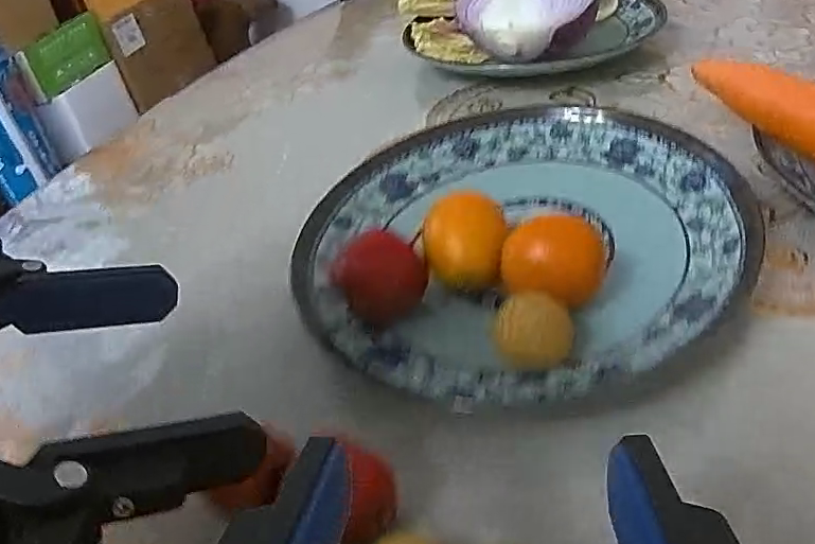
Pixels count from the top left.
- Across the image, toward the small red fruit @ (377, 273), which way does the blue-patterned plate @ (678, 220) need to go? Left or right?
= left
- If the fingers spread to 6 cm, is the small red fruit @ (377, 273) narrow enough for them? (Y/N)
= Y.
